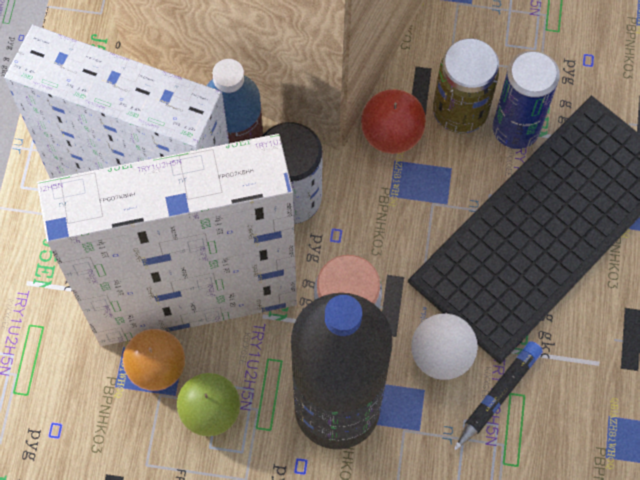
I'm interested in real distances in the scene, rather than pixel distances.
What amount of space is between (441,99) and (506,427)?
35.3 centimetres

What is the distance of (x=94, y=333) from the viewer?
4.493 feet

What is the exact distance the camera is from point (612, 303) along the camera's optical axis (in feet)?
4.694

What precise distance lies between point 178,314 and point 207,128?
0.819 ft

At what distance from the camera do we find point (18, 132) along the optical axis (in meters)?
1.500

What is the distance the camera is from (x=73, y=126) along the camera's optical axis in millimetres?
1250

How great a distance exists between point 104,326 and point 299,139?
0.270 metres

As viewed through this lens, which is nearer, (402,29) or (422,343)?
(422,343)

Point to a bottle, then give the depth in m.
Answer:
[339, 369], 1.140 m

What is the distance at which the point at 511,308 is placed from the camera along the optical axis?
1.410 meters

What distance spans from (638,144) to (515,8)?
21.8 cm

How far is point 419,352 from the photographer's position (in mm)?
1358

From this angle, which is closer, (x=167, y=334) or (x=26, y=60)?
(x=26, y=60)

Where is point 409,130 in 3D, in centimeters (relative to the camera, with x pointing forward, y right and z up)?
(144.2, 9.5, 11.6)

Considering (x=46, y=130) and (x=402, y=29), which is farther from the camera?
(x=402, y=29)

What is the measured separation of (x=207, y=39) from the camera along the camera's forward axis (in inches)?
55.22

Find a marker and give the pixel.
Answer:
[500,392]

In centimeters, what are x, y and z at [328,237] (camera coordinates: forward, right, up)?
(145.6, 0.9, 0.3)

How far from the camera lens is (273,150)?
1161 millimetres
